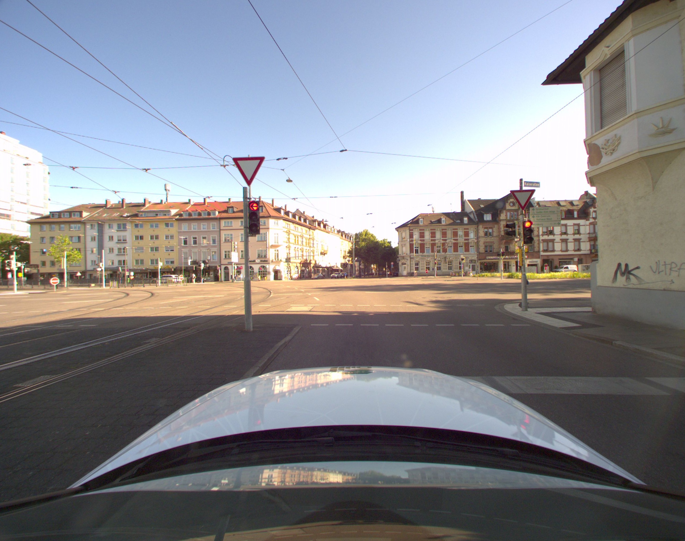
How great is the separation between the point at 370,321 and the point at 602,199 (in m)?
7.55

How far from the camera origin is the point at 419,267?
5771 cm

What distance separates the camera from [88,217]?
59.3 meters

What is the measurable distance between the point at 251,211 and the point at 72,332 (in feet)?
18.0

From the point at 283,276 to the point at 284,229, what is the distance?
36.2ft

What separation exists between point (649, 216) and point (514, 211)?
5961cm

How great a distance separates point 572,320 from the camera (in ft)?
23.3

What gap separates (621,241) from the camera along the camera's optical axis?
689cm

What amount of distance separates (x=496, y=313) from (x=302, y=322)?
6.40 metres

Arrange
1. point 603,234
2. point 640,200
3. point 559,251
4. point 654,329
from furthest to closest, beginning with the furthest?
point 559,251 → point 603,234 → point 640,200 → point 654,329

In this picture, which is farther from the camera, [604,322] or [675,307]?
[604,322]

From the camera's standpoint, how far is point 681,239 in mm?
5624

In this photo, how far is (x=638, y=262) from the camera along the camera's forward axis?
6505 mm

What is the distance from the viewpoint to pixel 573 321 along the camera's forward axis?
693 centimetres

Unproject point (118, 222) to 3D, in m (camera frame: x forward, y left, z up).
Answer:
(58.54, 52.34, 10.42)

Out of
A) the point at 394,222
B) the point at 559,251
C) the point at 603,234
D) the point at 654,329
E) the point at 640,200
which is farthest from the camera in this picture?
the point at 559,251

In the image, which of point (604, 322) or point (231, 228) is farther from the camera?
point (231, 228)

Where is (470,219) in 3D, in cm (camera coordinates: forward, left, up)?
(5858, -2824, 1106)

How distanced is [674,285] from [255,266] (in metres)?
59.4

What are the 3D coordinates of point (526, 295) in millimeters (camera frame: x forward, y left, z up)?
(13581, -9487, -1410)

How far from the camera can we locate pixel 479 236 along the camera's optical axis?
188 ft

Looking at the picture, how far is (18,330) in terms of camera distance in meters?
6.84
